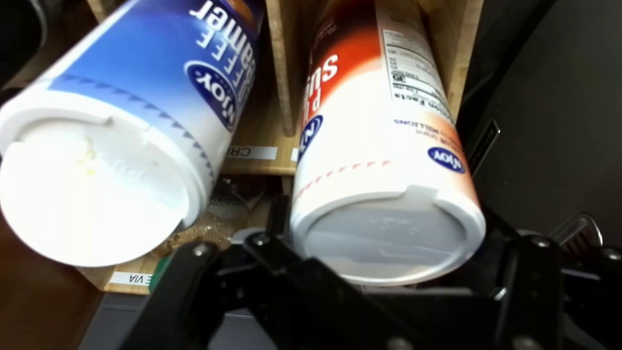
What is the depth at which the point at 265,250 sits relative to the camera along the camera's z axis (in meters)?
0.112

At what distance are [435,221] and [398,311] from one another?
0.047m

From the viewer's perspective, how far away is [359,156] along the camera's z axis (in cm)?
12.4

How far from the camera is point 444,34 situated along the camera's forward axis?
0.623 ft

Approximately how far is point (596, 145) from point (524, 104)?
0.060 metres

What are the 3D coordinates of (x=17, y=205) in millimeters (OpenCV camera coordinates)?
(-98, 10, 119)

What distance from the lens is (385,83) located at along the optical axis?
0.481 feet

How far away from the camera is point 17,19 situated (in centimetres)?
16.2

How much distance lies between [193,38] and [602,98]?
0.624ft

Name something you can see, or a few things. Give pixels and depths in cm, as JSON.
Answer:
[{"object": "red-labelled canister", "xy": [386, 140], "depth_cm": 12.6}, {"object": "blue-labelled canister", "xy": [140, 131], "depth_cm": 11.7}, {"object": "divider", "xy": [283, 73], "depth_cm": 21.2}, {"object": "white lid", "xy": [386, 233], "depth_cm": 13.1}]

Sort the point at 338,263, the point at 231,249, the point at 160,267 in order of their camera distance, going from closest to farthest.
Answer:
the point at 231,249 → the point at 338,263 → the point at 160,267

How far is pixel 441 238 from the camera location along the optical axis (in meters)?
0.132

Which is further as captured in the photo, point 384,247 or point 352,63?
point 352,63

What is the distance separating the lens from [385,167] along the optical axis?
0.118 metres

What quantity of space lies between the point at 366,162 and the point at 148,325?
79 millimetres

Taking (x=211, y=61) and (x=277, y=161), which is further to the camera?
(x=277, y=161)

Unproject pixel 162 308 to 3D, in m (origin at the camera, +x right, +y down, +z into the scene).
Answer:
(-0.036, 0.032, 0.086)

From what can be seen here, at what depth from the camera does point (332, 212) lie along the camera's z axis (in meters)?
0.124
